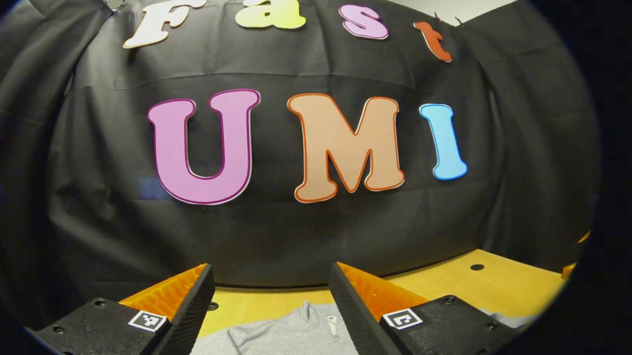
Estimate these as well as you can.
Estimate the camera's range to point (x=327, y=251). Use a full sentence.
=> Measured from the camera, point (x=327, y=251) is 61.9 centimetres away.
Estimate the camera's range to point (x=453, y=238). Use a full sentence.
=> Measured from the camera, point (x=453, y=238) is 59.6 centimetres away.
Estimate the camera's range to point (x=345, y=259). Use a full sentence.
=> Measured from the camera, point (x=345, y=259) is 62.1 centimetres away.
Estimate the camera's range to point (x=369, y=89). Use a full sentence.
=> Measured from the camera, point (x=369, y=89) is 62.6 centimetres away.
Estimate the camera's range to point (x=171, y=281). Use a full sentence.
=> Measured from the camera, point (x=171, y=281) is 9.3 centimetres away.
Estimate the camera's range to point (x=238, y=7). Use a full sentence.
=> Measured from the camera, point (x=238, y=7) is 52.2 centimetres away.
